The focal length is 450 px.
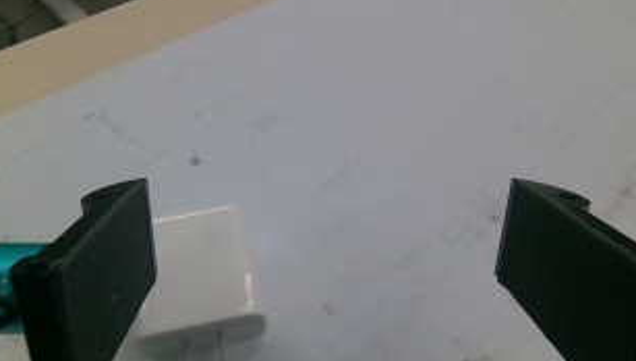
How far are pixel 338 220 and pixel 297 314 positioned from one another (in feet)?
0.17

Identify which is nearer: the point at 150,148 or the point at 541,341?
the point at 541,341

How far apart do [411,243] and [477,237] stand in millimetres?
33

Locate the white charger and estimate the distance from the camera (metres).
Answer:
(204, 279), 0.162 metres

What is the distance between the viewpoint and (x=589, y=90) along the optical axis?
11.93 inches

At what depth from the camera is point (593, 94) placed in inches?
11.86

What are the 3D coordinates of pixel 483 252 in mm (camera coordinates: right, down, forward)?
(75, 33, 209)

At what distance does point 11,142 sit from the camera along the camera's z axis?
222 millimetres

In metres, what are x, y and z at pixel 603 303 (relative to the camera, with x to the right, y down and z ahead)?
(0.047, 0.021, 0.077)

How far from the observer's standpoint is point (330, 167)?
232 millimetres

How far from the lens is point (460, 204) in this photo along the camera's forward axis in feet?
0.74

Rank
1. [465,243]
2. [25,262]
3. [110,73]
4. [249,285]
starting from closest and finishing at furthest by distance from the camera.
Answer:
[25,262] < [249,285] < [465,243] < [110,73]

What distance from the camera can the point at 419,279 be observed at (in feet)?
0.64

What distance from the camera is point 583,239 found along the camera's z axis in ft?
0.27

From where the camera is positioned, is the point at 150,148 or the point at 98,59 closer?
the point at 150,148

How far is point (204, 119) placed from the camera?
0.805 ft

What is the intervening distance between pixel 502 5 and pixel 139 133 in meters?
0.29

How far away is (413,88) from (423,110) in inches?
0.82
